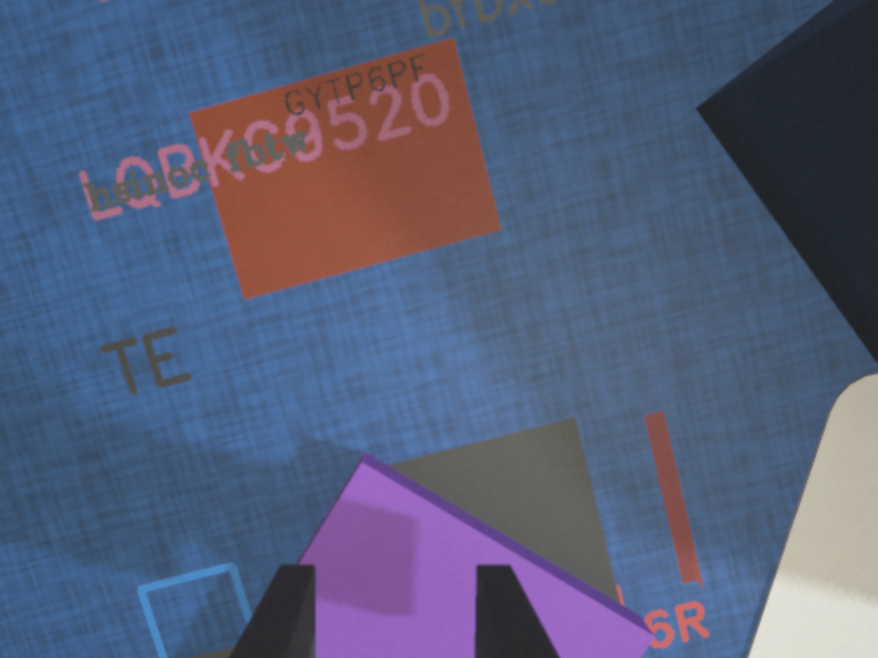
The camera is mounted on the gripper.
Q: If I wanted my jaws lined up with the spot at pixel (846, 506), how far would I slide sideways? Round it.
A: The side offset from the fingertips to the spot at pixel (846, 506) works out to 9cm right.
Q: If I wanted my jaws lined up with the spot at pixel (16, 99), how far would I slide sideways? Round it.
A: The side offset from the fingertips to the spot at pixel (16, 99) works out to 7cm left.
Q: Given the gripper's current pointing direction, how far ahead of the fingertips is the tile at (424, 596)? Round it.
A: In the gripper's forward direction, the gap from the tips to the tile at (424, 596) measures 1cm.
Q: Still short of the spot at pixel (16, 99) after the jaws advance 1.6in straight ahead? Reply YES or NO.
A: NO
